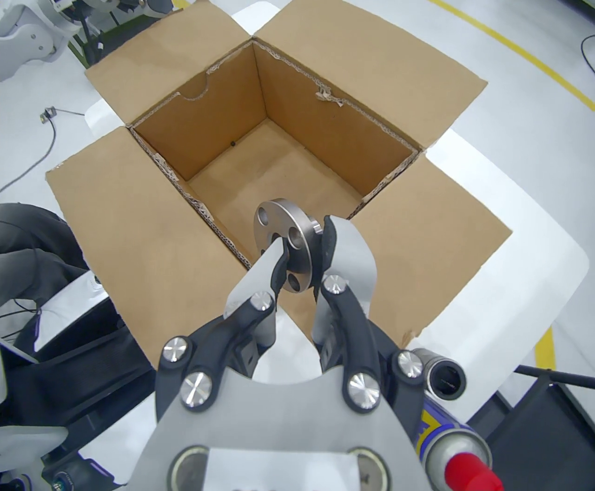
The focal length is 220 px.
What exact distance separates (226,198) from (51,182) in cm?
24.0

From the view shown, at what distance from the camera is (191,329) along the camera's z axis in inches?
8.10

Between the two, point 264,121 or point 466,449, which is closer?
point 466,449

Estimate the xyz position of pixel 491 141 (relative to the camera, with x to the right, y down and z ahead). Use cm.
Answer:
(112.1, -55.5, 115.2)

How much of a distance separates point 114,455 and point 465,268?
878 millimetres

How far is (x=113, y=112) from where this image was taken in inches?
19.68

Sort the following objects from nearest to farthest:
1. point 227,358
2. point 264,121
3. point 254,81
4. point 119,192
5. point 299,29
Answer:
point 227,358
point 119,192
point 299,29
point 254,81
point 264,121

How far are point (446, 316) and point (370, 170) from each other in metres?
0.265

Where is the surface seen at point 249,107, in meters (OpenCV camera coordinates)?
(-0.080, -0.251, 0.411)

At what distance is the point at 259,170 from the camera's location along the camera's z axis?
0.431m

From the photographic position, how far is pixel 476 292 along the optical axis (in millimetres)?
352

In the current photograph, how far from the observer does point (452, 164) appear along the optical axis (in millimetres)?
416

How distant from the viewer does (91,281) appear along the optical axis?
25.03 inches

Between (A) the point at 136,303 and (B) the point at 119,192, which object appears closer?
(A) the point at 136,303

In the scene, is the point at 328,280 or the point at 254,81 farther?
the point at 254,81

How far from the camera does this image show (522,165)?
3.598 ft

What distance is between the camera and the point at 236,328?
0.254ft

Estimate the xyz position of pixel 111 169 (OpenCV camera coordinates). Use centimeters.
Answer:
(-22.1, -8.7, 26.2)

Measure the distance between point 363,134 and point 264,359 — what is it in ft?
1.199

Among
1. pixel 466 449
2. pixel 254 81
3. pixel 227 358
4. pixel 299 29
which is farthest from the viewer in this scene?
pixel 254 81

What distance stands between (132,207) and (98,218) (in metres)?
0.038

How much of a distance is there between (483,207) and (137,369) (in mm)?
889

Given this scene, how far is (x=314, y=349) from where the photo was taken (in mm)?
350
